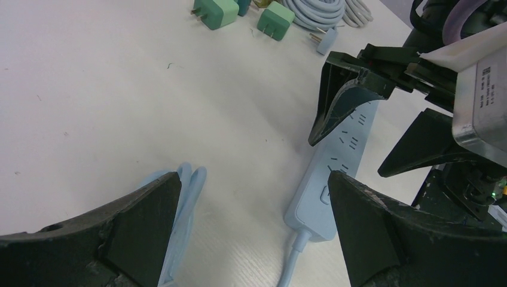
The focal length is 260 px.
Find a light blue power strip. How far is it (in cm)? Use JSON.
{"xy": [340, 149], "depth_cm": 27.8}
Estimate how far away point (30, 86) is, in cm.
22.6
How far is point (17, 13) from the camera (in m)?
0.255
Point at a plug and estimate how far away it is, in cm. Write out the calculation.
Pixel: (215, 12)
Endpoints: (195, 14), (237, 14)
Size in the image = 237 - 195 = 42 px
Actual size ≈ 5.5 cm
Distance = focal length * actual size / size in the image = 260 * 5.5 / 42 = 34.0 cm
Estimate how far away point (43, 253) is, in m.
0.054
